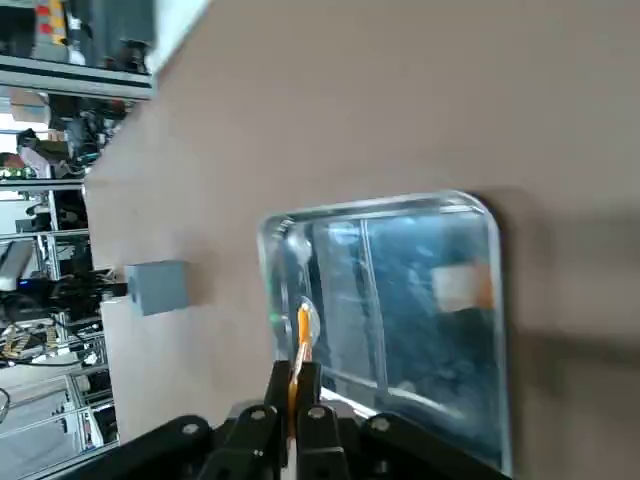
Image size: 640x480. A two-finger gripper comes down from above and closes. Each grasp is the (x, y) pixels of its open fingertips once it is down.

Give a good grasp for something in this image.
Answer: [[336, 185], [342, 236]]

